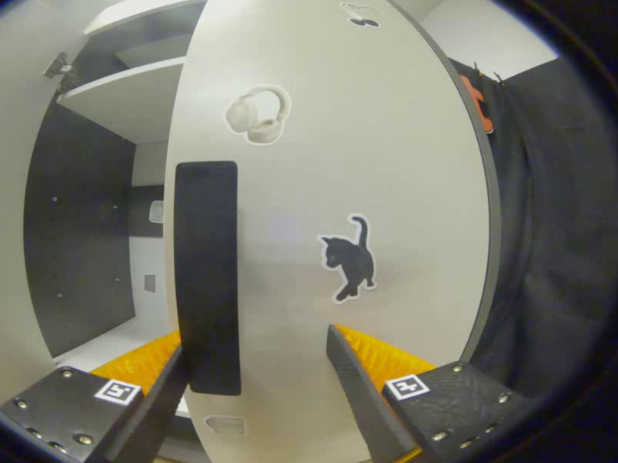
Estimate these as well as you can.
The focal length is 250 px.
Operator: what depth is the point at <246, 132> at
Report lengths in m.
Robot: about 0.137 meters
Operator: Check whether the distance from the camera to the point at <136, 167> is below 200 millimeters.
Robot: no
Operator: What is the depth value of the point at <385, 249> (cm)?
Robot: about 15.2 centimeters
